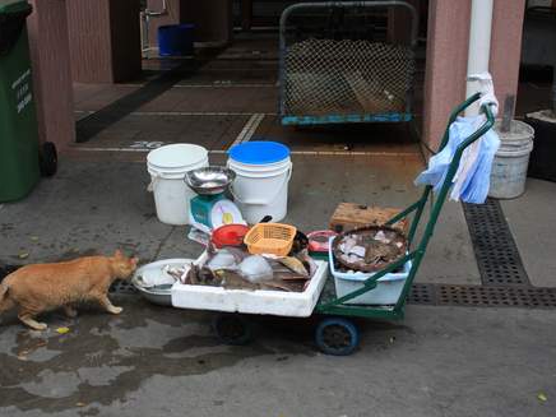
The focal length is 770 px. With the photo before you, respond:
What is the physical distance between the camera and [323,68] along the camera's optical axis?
7355mm

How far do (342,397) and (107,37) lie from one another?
8.73 meters

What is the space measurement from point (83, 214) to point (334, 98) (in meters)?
2.70

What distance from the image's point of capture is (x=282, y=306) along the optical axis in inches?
153

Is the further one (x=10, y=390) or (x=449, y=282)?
(x=449, y=282)

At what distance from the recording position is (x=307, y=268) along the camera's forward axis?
422 centimetres

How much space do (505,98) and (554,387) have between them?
3162 mm

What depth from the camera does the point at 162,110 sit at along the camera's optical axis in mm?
9639

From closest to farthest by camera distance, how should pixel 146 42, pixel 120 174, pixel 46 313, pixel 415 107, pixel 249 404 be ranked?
pixel 249 404, pixel 46 313, pixel 120 174, pixel 415 107, pixel 146 42

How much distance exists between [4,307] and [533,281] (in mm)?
3228

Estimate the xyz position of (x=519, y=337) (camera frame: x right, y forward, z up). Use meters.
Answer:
(1.32, 4.30, -0.70)

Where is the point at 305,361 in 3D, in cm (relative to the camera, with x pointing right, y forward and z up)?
(14, 404, -80)

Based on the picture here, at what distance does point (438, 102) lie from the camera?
6792mm

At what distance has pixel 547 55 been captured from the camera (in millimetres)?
10724

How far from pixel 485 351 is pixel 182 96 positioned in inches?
285

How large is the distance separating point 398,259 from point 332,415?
35.8 inches

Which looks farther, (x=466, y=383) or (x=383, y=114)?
(x=383, y=114)

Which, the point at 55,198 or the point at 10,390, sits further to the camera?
the point at 55,198

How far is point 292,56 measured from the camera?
7.27 metres

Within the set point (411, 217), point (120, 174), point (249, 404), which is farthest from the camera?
point (120, 174)

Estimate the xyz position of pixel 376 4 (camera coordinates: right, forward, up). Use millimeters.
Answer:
(920, 7197, 1903)

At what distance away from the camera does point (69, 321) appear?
175 inches

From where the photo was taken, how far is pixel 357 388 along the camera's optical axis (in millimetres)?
3799
